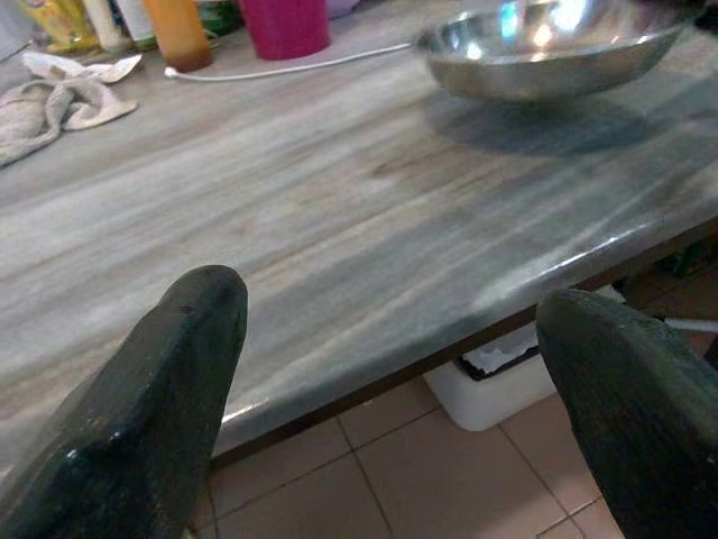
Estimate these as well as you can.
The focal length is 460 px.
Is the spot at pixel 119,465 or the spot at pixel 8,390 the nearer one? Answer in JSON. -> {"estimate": "spot at pixel 119,465"}
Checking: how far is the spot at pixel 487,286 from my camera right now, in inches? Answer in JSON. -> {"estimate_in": 7.8}
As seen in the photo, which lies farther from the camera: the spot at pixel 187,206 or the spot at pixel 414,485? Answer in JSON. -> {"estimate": "spot at pixel 414,485"}
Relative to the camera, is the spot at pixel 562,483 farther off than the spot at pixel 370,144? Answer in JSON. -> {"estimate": true}
